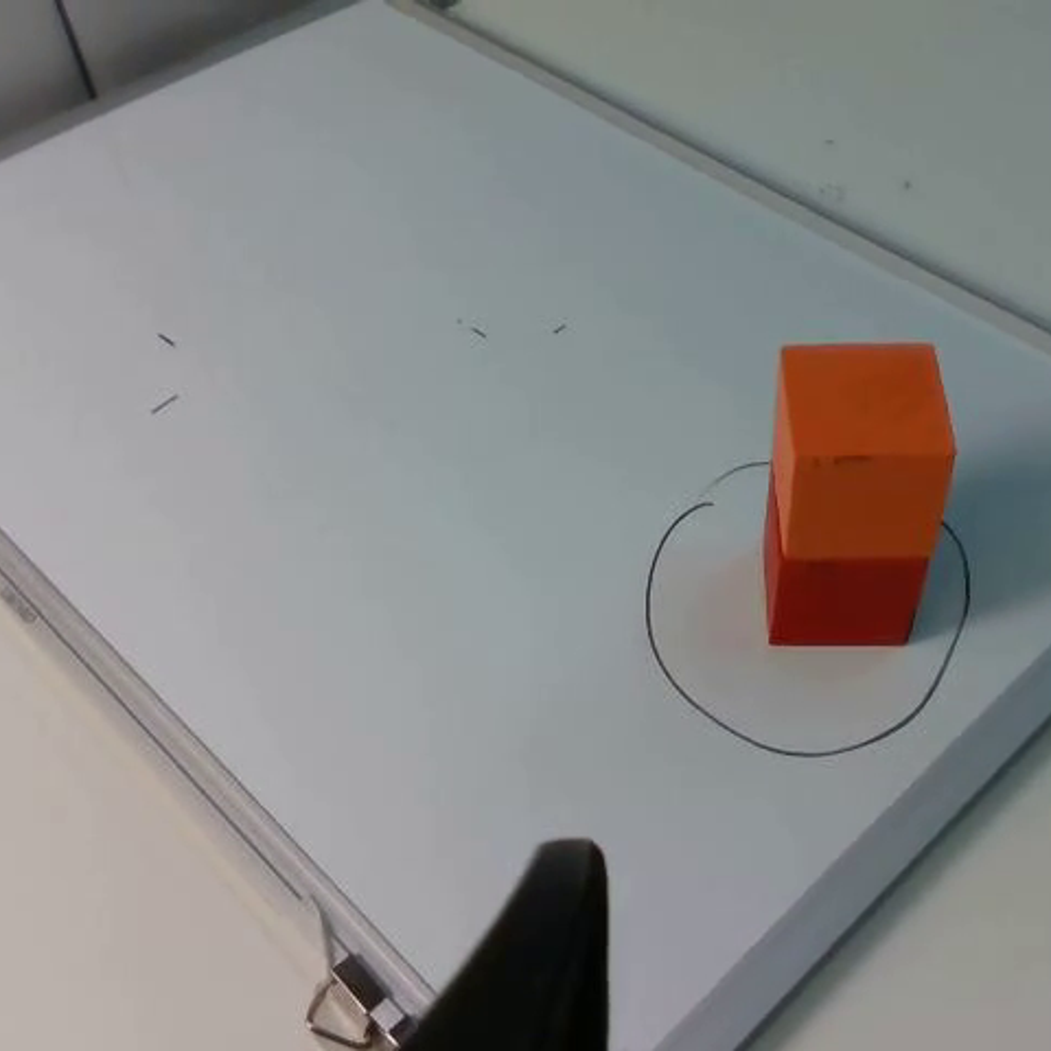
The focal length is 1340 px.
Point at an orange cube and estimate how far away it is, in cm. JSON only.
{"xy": [865, 439], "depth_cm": 41.0}
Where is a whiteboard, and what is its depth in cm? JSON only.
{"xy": [368, 355], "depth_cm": 59.4}
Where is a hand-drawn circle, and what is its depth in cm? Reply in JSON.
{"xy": [922, 695], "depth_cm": 47.0}
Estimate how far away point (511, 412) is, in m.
0.57
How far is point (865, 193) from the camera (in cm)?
67.9
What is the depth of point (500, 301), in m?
0.62
